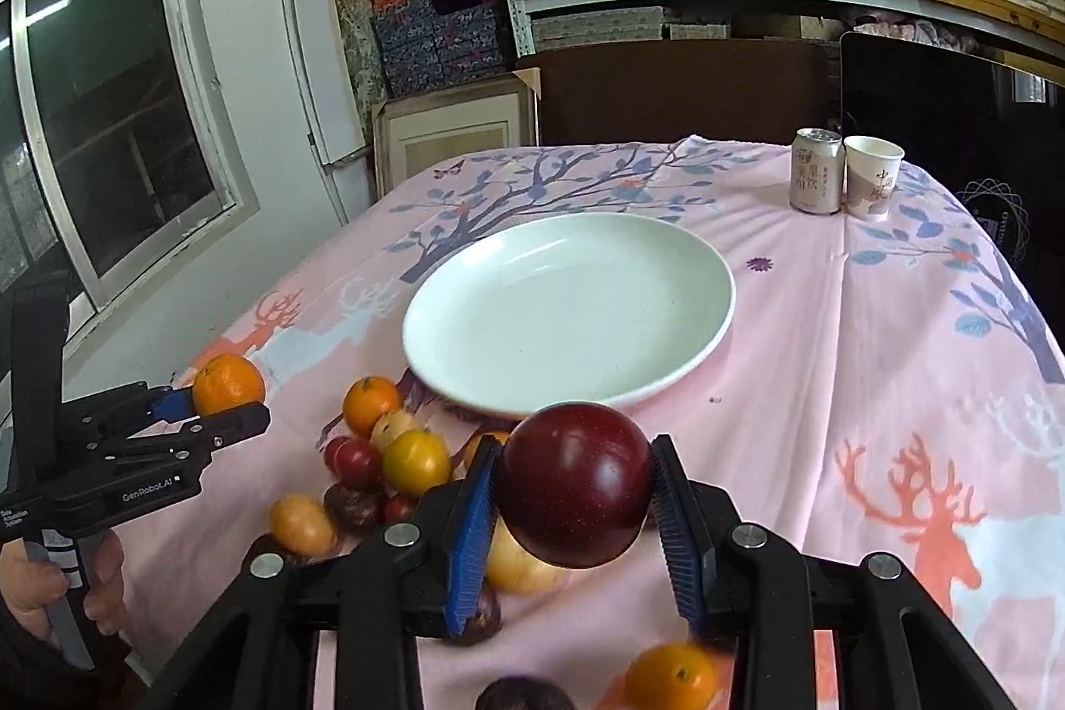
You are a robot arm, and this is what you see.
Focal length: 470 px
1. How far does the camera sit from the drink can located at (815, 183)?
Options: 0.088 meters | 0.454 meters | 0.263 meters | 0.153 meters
0.454 meters
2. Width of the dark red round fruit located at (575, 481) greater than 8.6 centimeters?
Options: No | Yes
No
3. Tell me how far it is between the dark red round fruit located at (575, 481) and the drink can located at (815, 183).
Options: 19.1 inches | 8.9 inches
19.1 inches
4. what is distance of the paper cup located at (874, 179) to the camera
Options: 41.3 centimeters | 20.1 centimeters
41.3 centimeters
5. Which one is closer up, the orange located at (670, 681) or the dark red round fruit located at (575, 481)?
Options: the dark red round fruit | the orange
the dark red round fruit
